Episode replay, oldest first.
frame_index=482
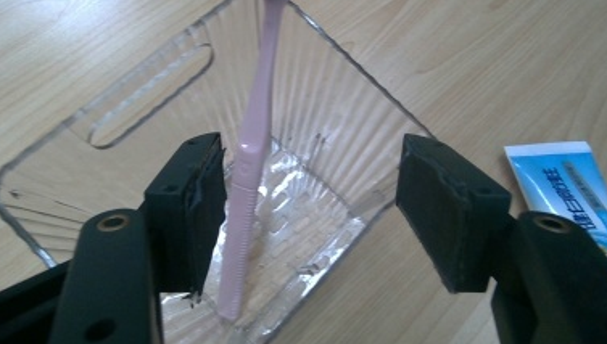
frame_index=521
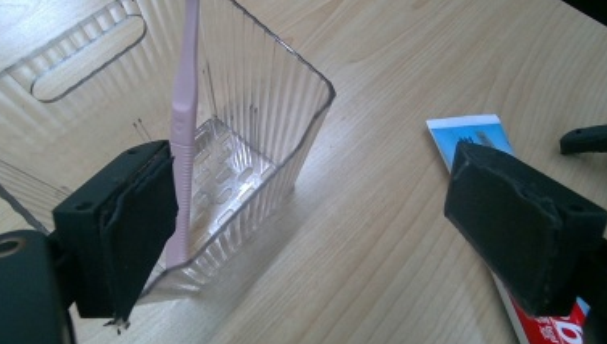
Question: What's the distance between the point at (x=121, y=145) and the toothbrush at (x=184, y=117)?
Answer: Roughly 55 mm in a straight line.

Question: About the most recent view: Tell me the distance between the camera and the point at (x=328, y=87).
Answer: About 140 mm.

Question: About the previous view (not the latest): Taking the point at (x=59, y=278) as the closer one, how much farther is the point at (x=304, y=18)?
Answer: I'd say 51 mm.

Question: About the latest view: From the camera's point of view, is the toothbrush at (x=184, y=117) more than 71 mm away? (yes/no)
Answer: yes

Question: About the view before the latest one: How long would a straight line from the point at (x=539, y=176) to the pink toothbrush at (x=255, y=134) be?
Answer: I'd say 185 mm.

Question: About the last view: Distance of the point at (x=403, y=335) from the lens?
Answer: The camera is 210 mm from the point at (x=403, y=335).

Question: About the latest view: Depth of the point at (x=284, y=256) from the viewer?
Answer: Roughly 218 mm.

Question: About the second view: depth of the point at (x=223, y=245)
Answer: I'd say 158 mm.

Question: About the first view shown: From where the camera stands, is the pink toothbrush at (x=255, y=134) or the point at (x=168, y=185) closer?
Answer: The point at (x=168, y=185) is closer.

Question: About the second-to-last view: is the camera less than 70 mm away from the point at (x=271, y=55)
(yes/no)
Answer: no

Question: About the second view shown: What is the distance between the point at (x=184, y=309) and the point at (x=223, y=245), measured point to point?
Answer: Looks like 71 mm.

